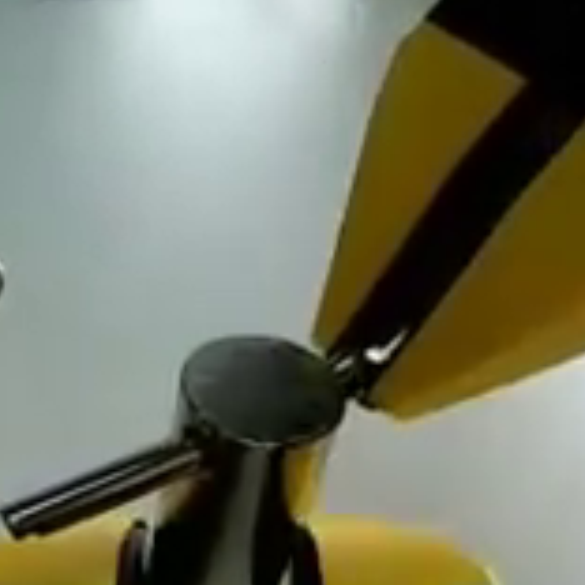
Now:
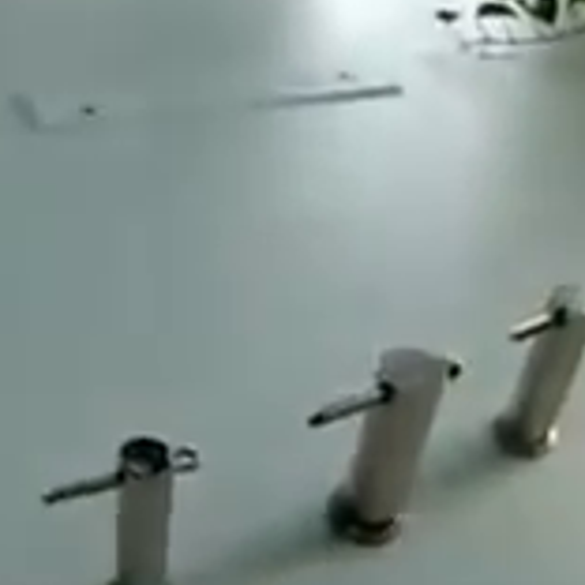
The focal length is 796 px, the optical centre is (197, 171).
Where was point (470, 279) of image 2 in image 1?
[182, 189]
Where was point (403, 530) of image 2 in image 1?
out of view
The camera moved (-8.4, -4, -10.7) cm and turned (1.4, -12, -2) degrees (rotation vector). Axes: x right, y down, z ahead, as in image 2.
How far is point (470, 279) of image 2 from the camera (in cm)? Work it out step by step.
Same point in image 1: (182, 189)
Lens distortion: too large to triangulate
Depth by eye ≈ 37.7 cm
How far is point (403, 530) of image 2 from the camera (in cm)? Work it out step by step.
Same point in image 1: out of view, so can't triangulate
Depth by eye ≈ 23.5 cm
